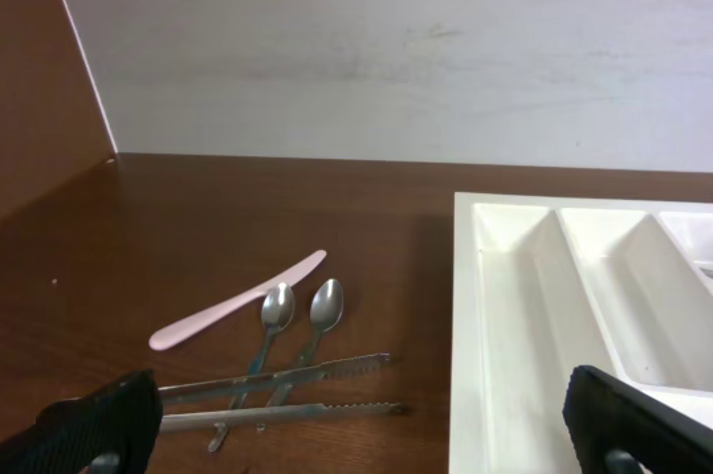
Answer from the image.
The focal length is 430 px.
How much approach distance remains between the fingertips and the tray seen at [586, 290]? [centimeters] Just the number.
=> 18.5
How much approach distance remains between the fingertips and the knife seen at [171, 335]? [centimeters] Just the number.
=> 20.4
The knife seen at [171, 335] left of the gripper? Reply YES or NO.
=> YES
Sideways adjustment for the tray? [centimeters] Just the number. Use signs: + is right.
=> 15.5
